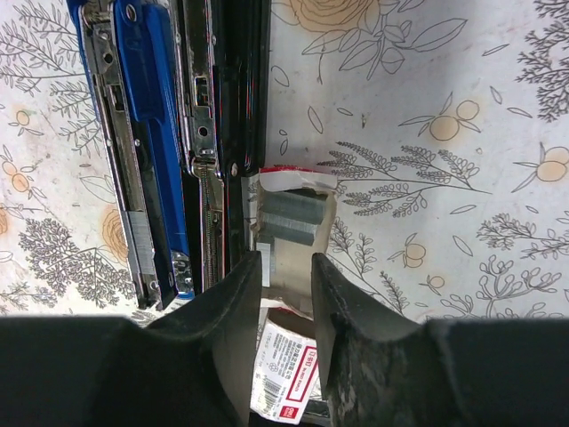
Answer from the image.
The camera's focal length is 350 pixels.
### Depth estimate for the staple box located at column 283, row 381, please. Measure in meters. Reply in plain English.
The range from the camera to the staple box located at column 283, row 381 is 0.201 m.

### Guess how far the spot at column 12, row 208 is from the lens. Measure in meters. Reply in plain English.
The scene depth at the spot at column 12, row 208 is 0.221 m.

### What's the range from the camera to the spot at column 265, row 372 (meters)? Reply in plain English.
The image puts the spot at column 265, row 372 at a depth of 0.204 m.

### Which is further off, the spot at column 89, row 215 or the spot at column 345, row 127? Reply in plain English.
Comparing how far the spot at column 89, row 215 and the spot at column 345, row 127 are from the camera, the farther is the spot at column 89, row 215.

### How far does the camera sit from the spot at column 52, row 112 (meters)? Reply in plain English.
In camera coordinates, the spot at column 52, row 112 has a depth of 0.187 m.

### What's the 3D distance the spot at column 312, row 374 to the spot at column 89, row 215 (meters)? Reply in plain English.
The real-world distance between the spot at column 312, row 374 and the spot at column 89, row 215 is approximately 0.163 m.

